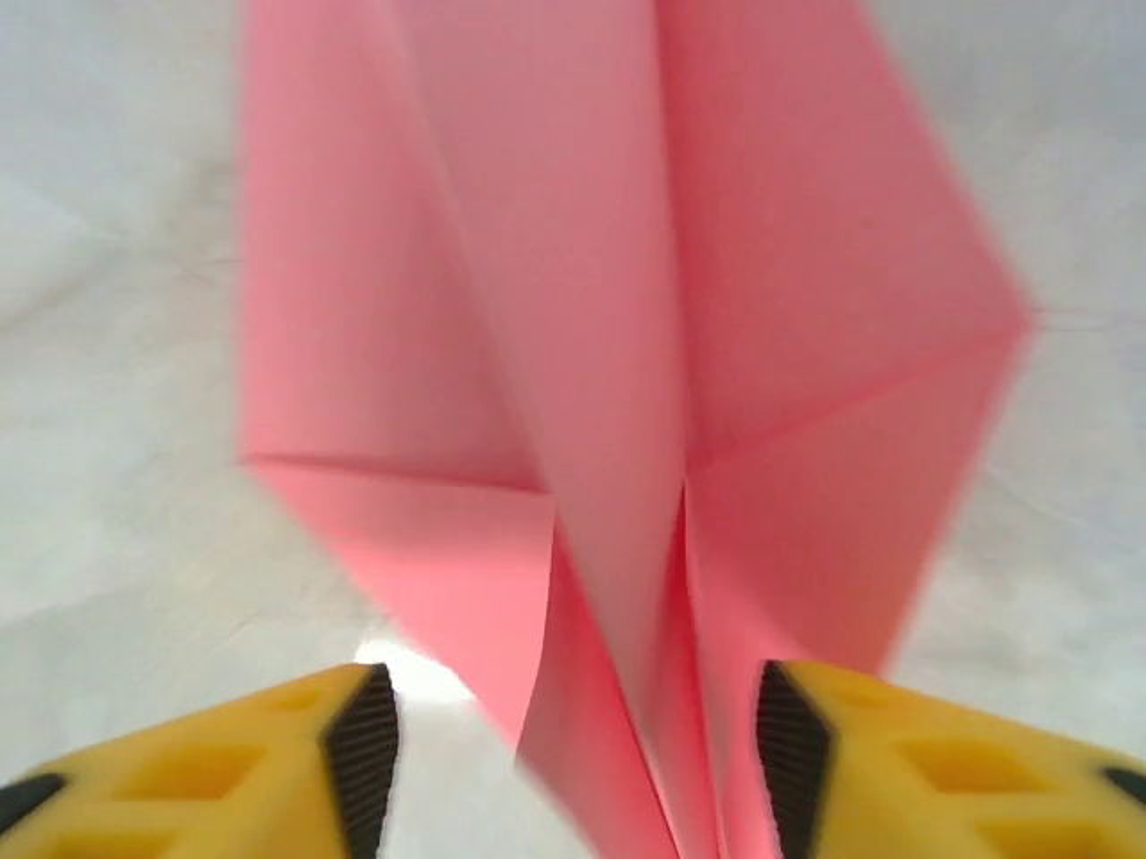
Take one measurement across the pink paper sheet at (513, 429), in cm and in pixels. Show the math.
True size ≈ 12.2 cm
Endpoints: (242, 429), (983, 429)
Apparent size = 983 − 242 = 741 px
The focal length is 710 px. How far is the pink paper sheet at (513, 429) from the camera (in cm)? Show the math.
Depth = focal length × true size / apparent size = 710 × 12.2 / 741 = 11.7 cm
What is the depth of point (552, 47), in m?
0.100
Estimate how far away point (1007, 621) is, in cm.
11.4
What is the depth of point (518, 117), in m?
0.102
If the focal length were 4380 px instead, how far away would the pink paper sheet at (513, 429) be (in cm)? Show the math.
Depth = focal length × true size / apparent size = 4380 × 12.2 / 741 = 72.1 cm
